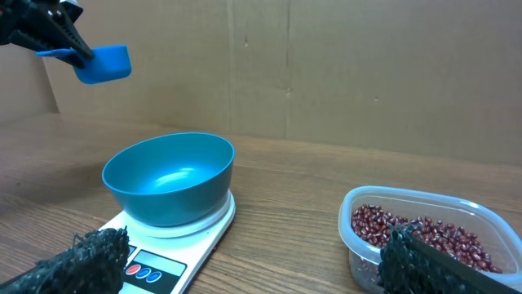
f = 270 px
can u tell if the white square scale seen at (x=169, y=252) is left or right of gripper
left
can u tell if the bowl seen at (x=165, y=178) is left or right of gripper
left
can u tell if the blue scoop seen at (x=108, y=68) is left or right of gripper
left
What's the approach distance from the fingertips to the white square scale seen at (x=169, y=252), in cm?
around 15.6 centimeters
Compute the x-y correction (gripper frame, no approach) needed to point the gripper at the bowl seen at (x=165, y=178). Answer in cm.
14.9 centimeters to the left, 14.9 centimeters down
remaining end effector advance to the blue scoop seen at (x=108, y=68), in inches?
around 12.5 inches
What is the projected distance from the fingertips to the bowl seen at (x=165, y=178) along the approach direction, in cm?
around 28.6 centimeters
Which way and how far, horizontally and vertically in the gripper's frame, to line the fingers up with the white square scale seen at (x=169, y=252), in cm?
10.6 centimeters to the left, 17.0 centimeters down
